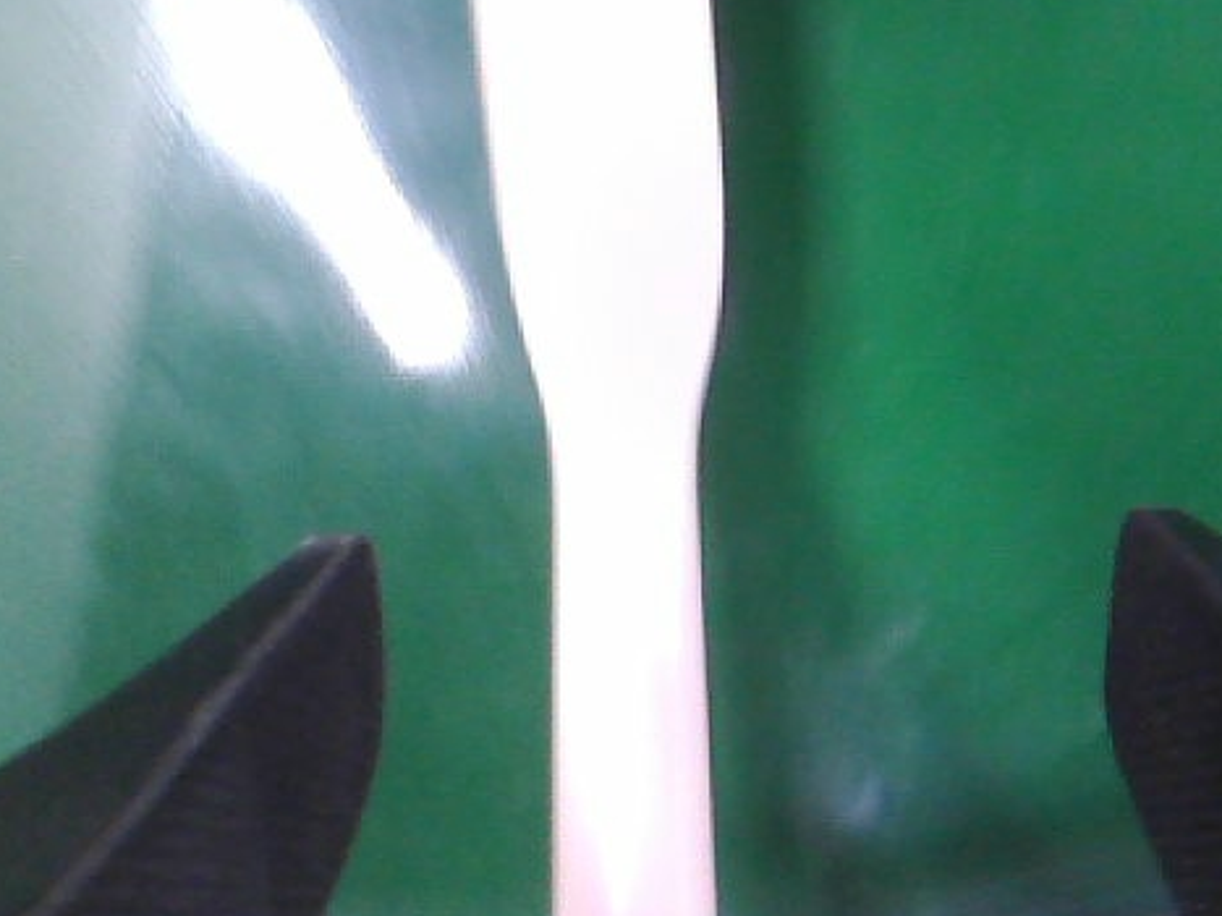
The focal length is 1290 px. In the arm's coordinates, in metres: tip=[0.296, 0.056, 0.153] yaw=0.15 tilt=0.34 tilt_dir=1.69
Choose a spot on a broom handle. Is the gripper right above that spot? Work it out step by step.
Broom handle: pixel (595, 231)
Going straight down, the gripper lands at: (715, 417)
Error right in the image ≈ -0.020 m
Error up in the image ≈ 0.036 m
Image right, in the arm's axes = (cos(yaw), sin(yaw)) = (cos(0.15), sin(0.15)) = (0.989, 0.149)
Image up, in the arm's axes = (-sin(yaw), cos(yaw)) = (-0.149, 0.989)
Move = error right * image right + error up * image up = -0.020 * (0.989, 0.149) + 0.036 * (-0.149, 0.989) = (-0.025, 0.033) m
New position = tip + move = (0.296, 0.056) + (-0.025, 0.033) = (0.271, 0.089) m
Length of the move = sqrt((-0.025)^2 + 0.033^2) = 0.041 m
Lined up (within 0.02 m)? 0.041 >= 0.02, so no
